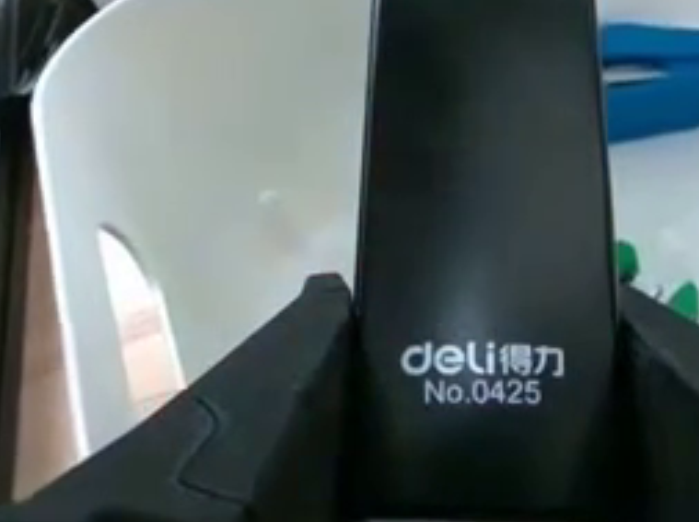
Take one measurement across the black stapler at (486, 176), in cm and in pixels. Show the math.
Physical span ≈ 2.8 cm
Endpoints: (363, 176), (609, 176)
Span in the image = 609 − 363 = 246 px
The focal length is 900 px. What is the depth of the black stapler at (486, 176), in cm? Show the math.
Distance = focal length × physical span ÷ span in the image = 900 × 2.8 ÷ 246 = 10.2 cm
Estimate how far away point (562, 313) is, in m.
0.10
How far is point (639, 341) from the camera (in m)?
0.09
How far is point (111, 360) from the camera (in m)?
0.15
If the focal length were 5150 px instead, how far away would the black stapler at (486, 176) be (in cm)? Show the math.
Distance = focal length × physical span ÷ span in the image = 5150 × 2.8 ÷ 246 = 58.6 cm
